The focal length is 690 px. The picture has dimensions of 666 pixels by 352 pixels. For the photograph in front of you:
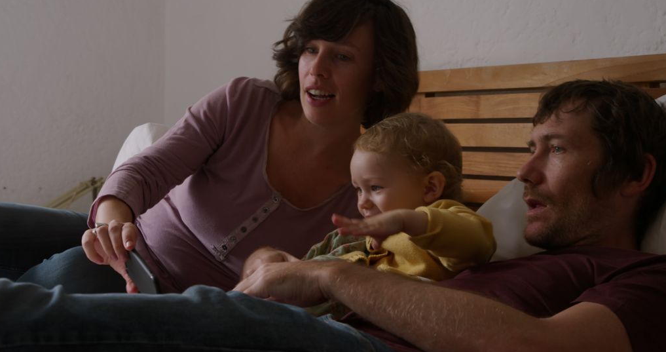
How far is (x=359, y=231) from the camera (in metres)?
1.01

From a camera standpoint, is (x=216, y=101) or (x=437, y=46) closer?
(x=216, y=101)

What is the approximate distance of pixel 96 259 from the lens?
133cm

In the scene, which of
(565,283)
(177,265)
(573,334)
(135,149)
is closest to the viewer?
(573,334)

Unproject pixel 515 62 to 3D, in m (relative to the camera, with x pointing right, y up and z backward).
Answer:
(0.57, 0.35, -2.14)

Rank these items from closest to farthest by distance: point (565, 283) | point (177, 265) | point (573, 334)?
point (573, 334), point (565, 283), point (177, 265)

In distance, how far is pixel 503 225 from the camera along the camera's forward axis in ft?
4.97

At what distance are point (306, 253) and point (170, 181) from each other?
0.36m

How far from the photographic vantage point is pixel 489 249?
123 cm

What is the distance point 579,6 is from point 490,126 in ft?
1.40

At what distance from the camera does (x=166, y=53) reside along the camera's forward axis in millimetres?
3779

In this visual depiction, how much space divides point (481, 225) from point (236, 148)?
2.36 feet

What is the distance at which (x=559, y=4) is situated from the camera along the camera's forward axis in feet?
6.70

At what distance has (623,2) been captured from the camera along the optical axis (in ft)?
6.25

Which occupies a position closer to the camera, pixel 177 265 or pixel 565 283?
pixel 565 283

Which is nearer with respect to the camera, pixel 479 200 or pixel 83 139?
pixel 479 200

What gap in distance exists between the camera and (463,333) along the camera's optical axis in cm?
93

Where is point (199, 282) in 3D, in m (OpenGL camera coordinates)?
(-0.32, -0.25, -1.64)

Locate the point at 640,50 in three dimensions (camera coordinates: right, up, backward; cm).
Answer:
(83, 34, -188)

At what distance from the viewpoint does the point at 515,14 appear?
2143 millimetres

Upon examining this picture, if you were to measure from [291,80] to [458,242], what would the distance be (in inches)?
29.9

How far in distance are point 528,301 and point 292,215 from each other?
72 centimetres

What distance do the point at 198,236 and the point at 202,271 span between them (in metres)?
0.09
